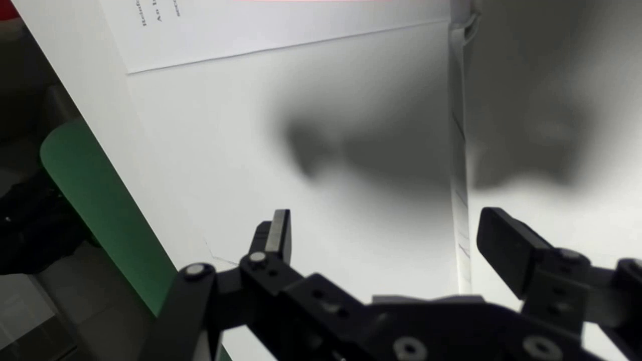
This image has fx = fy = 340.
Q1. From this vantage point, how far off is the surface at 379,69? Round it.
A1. roughly 15 centimeters

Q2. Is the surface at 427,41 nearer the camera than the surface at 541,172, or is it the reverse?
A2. the surface at 427,41

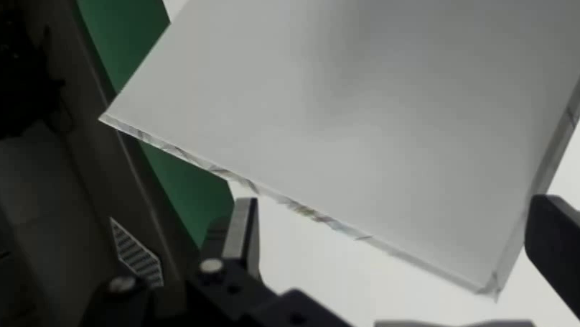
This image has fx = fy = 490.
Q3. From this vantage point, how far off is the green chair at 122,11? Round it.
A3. roughly 56 centimeters

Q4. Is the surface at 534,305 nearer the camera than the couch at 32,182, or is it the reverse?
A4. the surface at 534,305

